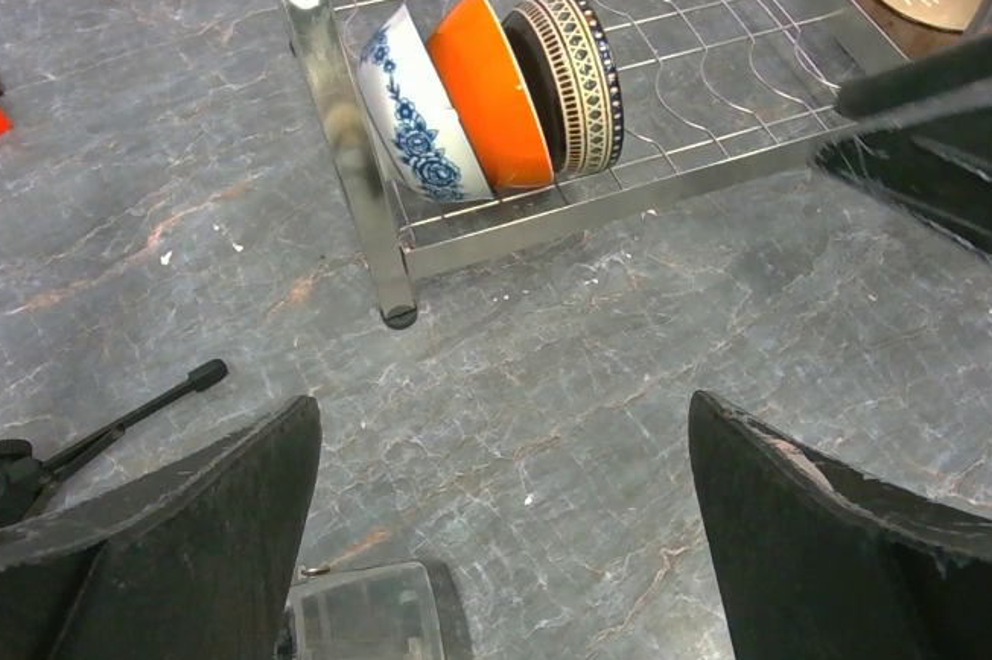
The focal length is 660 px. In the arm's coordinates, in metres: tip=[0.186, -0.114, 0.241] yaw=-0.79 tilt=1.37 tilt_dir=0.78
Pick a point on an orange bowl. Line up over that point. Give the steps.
Orange bowl: pixel (470, 52)
Where the gripper would land: (497, 565)
Error right in the image ≈ -0.016 m
Error up in the image ≈ 0.231 m
Image right, in the arm's axes = (cos(yaw), sin(yaw)) = (cos(-0.79), sin(-0.79)) = (0.704, -0.710)
Image up, in the arm's axes = (-sin(yaw), cos(yaw)) = (0.710, 0.704)
Move = error right × image right + error up × image up = -0.016 × (0.704, -0.710) + 0.231 × (0.710, 0.704) = (0.153, 0.174) m
Target = tip + move = (0.186, -0.114) + (0.153, 0.174) = (0.339, 0.060) m
Distance to move = √(0.153² + 0.174²) = 0.232 m
Lined up before moving (within 0.02 m)? 0.232 ≥ 0.02, so no
